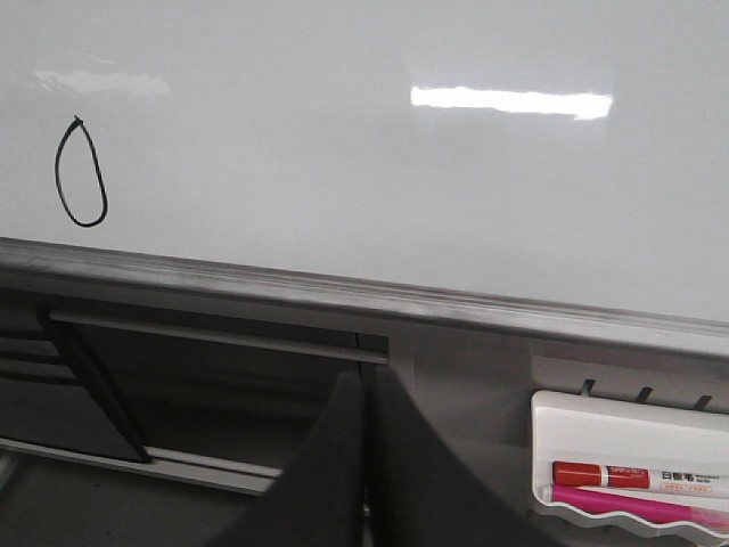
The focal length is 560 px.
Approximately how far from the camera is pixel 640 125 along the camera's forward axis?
0.889 ft

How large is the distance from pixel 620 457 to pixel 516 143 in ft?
0.84

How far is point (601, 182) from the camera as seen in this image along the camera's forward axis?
285mm

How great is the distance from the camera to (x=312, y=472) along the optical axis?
0.08 metres

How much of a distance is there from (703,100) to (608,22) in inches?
2.28

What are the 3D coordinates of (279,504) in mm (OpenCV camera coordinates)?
(-11, 30, 70)

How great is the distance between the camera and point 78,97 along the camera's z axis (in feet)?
1.09

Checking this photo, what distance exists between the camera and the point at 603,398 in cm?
42.6

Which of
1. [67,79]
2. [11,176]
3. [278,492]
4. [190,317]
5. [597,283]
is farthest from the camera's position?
[190,317]

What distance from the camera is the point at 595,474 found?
0.40 m

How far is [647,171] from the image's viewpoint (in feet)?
0.92

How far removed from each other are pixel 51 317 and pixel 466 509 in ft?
1.64

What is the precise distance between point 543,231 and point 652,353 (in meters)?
0.09

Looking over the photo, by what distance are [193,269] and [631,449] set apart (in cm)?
33.3

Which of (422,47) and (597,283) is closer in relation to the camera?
(422,47)

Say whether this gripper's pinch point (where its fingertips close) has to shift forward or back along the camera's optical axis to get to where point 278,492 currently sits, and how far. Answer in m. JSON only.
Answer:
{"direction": "back", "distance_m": 0.045}

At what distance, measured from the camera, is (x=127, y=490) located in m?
1.09

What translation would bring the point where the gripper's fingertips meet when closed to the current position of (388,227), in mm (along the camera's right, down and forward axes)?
(11, -51, 200)

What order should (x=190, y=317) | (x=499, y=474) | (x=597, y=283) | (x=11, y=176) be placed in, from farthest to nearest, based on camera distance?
1. (x=499, y=474)
2. (x=190, y=317)
3. (x=11, y=176)
4. (x=597, y=283)

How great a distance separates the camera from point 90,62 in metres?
0.33

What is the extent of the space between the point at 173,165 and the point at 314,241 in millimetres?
95

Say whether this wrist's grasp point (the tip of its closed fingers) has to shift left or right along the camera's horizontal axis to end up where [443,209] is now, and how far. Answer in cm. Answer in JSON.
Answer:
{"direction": "right", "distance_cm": 4.0}

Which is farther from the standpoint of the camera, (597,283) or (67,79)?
(67,79)

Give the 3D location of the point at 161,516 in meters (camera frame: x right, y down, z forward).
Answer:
(-0.390, 0.479, 1.057)

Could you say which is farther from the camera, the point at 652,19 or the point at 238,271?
the point at 238,271

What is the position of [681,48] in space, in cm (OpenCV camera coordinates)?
(14.1, -9.6, 25.3)

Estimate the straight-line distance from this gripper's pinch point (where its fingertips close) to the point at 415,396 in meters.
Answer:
0.35
